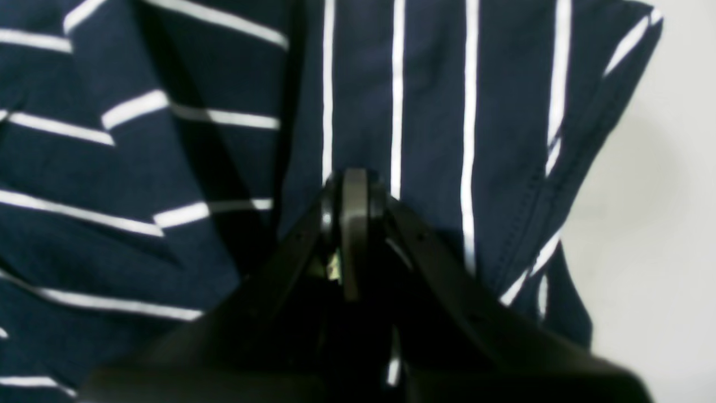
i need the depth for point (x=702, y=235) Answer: About 15.7 cm.
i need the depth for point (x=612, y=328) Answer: About 14.8 cm.
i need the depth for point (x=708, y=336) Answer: About 15.1 cm.
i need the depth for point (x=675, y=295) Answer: About 15.2 cm.
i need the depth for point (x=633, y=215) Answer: About 15.5 cm.
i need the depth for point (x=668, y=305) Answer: About 15.1 cm.
